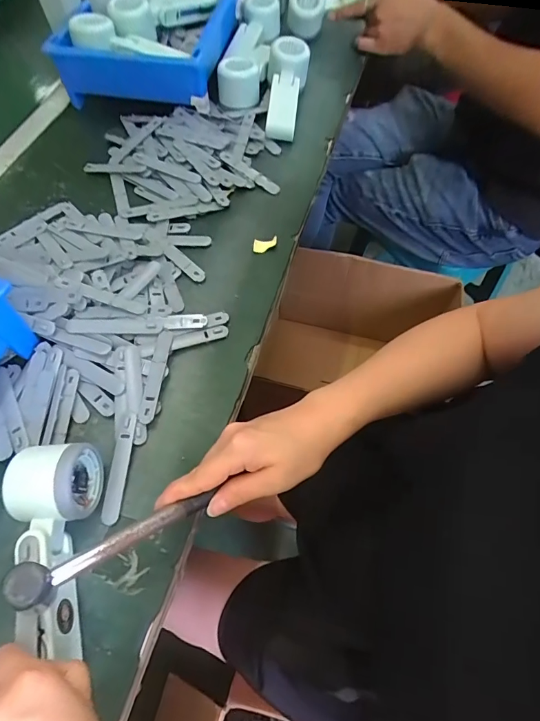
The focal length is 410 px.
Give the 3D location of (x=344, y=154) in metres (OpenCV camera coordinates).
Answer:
(0.141, -0.388, 0.765)

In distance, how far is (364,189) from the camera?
80.4 centimetres

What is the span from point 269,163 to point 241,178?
0.214 ft

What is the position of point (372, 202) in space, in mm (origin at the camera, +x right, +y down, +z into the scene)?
(203, -314, 805)

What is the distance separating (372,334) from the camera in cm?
91.2

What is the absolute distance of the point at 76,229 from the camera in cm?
46.9

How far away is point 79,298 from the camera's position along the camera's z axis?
408mm

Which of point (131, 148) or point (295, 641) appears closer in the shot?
point (295, 641)

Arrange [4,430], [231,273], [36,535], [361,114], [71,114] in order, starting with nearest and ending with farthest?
[36,535], [4,430], [231,273], [71,114], [361,114]

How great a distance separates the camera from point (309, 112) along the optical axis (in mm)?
619

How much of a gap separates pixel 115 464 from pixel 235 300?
20.1 centimetres

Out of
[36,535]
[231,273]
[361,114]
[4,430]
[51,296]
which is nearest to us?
[36,535]

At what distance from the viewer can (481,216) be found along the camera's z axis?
2.342 ft

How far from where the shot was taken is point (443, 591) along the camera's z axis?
32.0cm

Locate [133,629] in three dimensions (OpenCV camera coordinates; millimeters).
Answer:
(-103, 203, 306)

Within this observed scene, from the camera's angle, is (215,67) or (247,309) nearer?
(247,309)

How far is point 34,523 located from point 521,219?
0.80 m

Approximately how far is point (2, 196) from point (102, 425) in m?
0.35

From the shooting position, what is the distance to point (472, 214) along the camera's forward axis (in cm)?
72.0

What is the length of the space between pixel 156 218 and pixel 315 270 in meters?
0.35

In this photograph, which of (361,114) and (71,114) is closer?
(71,114)

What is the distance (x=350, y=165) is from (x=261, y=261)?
0.44 metres

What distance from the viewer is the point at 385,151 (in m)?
0.78
